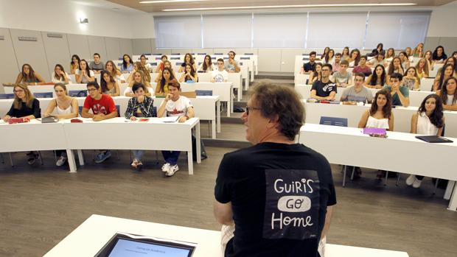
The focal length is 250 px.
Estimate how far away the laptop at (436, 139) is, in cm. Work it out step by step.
Edge pixels: (418, 139), (450, 139)
Real span ≈ 34.0 cm
Span in the image = 450 − 418 = 32 px
Depth = focal length × real span ÷ span in the image = 250 × 34.0 ÷ 32 = 265.6 cm
